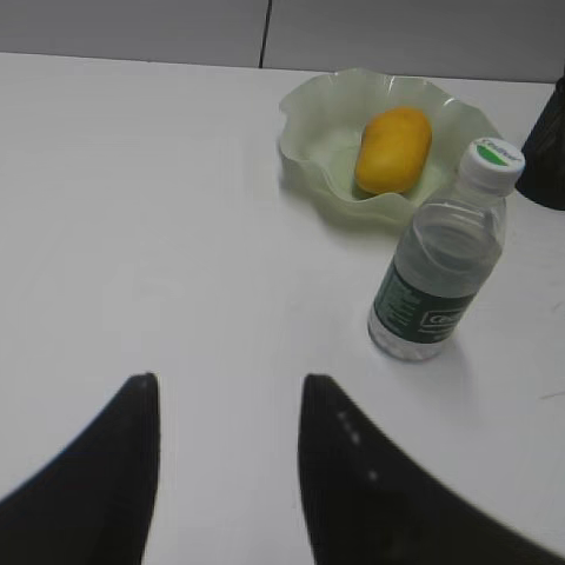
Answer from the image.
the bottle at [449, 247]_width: 56 mm
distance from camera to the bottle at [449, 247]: 349 mm
